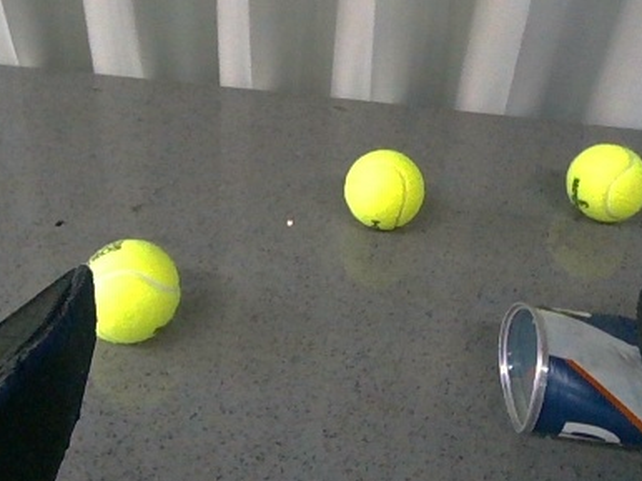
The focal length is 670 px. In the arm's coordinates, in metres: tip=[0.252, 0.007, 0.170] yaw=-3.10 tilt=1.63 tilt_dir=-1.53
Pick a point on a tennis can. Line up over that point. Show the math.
Tennis can: pixel (584, 376)
Where the gripper would land: below the picture
Error right in the picture ≈ 0.158 m
Error up in the picture ≈ 0.195 m
Picture right, in the arm's axes = (cos(yaw), sin(yaw)) = (cos(-3.10), sin(-3.10)) = (-0.999, -0.042)
Picture up, in the arm's axes = (-sin(yaw), cos(yaw)) = (0.042, -0.999)
Move = error right × picture right + error up × picture up = 0.158 × (-0.999, -0.042) + 0.195 × (0.042, -0.999) = (-0.150, -0.201) m
New position = tip + move = (0.252, 0.007) + (-0.150, -0.201) = (0.102, -0.194) m
Length of the move = √((-0.150)² + (-0.201)²) = 0.251 m
Lined up before the move (within 0.02 m)? 0.251 ≥ 0.02, so no
